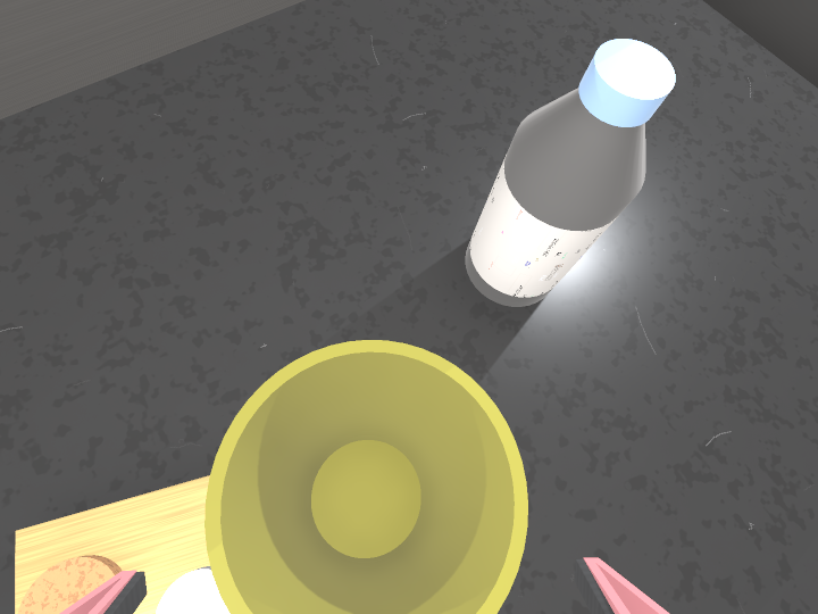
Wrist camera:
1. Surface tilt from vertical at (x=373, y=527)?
Approx. 90°
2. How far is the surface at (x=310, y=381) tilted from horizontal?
Approx. 85°
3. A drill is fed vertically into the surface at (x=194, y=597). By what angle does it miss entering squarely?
Approx. 0°
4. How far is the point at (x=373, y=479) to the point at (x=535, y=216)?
Approx. 152 mm
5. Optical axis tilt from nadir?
Approx. 23°
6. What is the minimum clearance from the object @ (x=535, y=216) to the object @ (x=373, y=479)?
Approx. 90 mm
